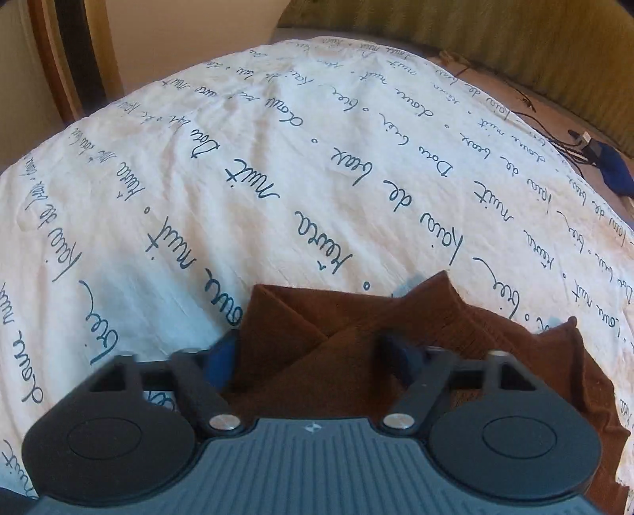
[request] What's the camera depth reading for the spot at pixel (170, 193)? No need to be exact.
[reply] Roughly 0.22 metres from the viewpoint.
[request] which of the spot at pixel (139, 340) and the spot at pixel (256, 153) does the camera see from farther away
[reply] I'd go with the spot at pixel (256, 153).
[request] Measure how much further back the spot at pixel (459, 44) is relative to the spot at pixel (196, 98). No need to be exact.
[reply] The spot at pixel (459, 44) sits 0.21 metres further back.
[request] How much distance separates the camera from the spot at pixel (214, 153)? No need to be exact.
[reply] Depth: 0.26 metres.
